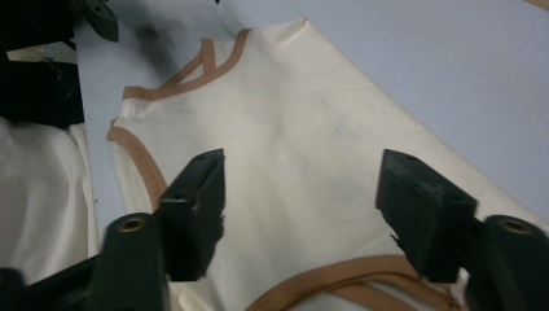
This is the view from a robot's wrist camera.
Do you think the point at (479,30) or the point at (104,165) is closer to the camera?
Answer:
the point at (104,165)
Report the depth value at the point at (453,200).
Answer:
2.7 inches
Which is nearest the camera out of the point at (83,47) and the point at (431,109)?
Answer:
the point at (431,109)
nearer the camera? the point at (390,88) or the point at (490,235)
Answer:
the point at (490,235)
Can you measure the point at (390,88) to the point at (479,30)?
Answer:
5.9 inches
